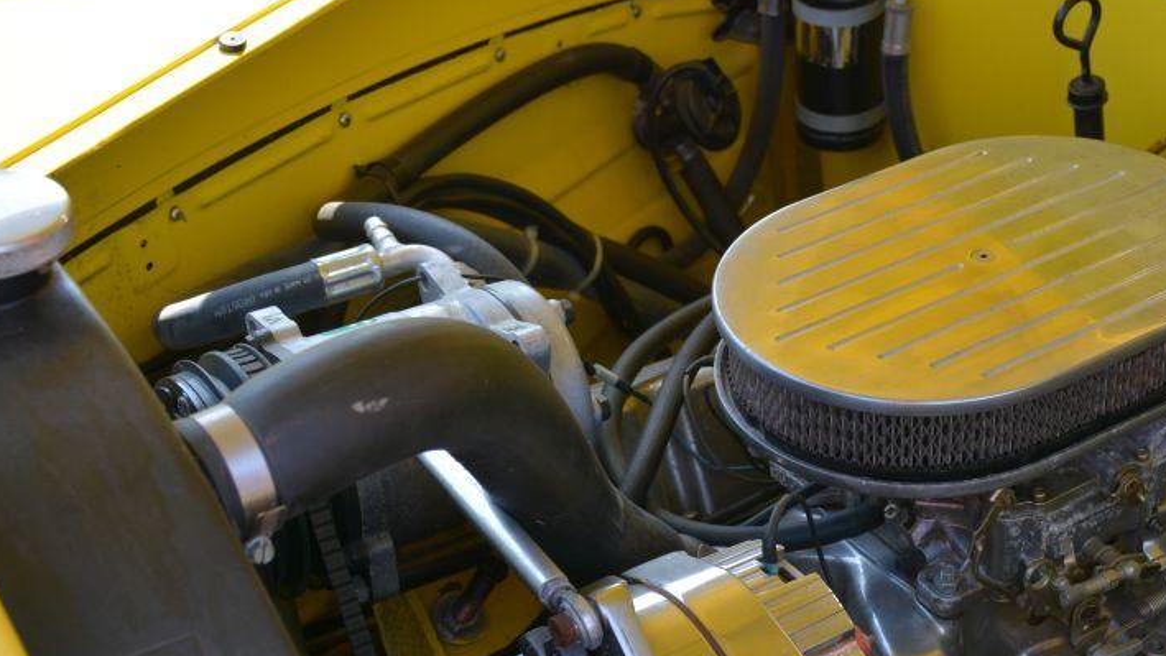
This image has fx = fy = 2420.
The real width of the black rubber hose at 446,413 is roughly 6.0 centimetres.
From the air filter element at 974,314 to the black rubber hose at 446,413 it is 28.1 centimetres.
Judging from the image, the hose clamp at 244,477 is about 7.0 centimetres long.
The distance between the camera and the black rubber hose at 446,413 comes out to 112.9 centimetres.
